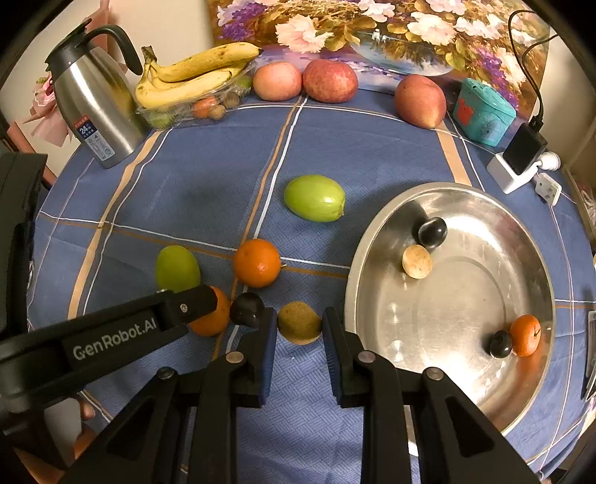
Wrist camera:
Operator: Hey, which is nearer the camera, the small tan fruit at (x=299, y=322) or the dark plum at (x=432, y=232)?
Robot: the small tan fruit
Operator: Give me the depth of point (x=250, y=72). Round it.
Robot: 10 inches
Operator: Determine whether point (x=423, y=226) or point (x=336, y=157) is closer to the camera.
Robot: point (x=423, y=226)
